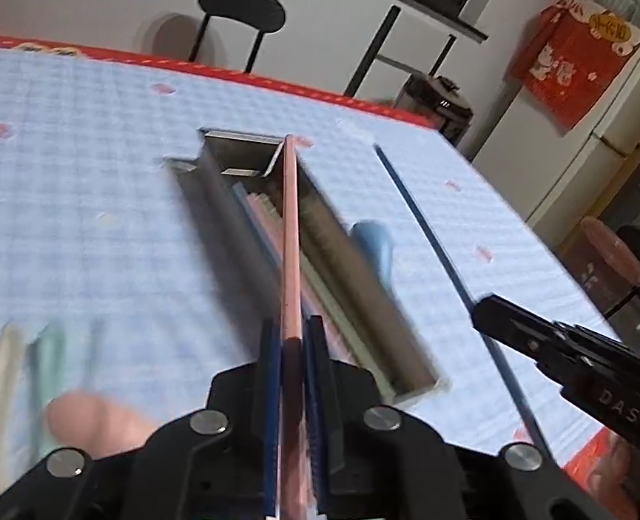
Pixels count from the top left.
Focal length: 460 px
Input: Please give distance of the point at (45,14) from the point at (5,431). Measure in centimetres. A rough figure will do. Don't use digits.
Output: one hundred twenty-three centimetres
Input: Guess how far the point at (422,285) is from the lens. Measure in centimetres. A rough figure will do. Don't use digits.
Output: forty-four centimetres
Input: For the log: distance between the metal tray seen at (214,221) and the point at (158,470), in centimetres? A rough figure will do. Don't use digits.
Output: thirty-two centimetres
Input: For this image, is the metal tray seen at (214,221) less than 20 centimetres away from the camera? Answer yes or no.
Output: no
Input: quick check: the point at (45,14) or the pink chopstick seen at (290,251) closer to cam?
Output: the pink chopstick seen at (290,251)
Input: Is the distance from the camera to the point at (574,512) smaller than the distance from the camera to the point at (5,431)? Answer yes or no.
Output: yes
